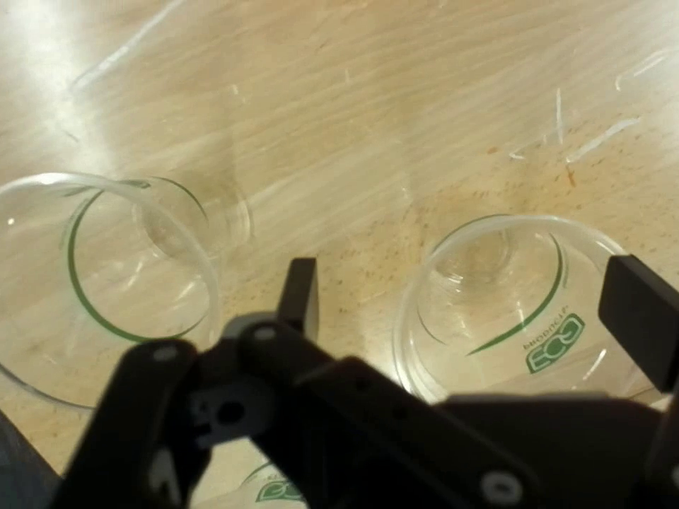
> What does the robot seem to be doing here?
Picking up a clear plastic cup
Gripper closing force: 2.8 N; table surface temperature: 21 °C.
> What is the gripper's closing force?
The gripper's closing force is 2.8 N.
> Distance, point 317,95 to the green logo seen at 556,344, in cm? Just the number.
20.5
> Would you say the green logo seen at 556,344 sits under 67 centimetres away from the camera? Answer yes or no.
yes
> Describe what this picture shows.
A black gripper is positioned over a light wood-patterned surface with clear plastic cups that have green markings on them.
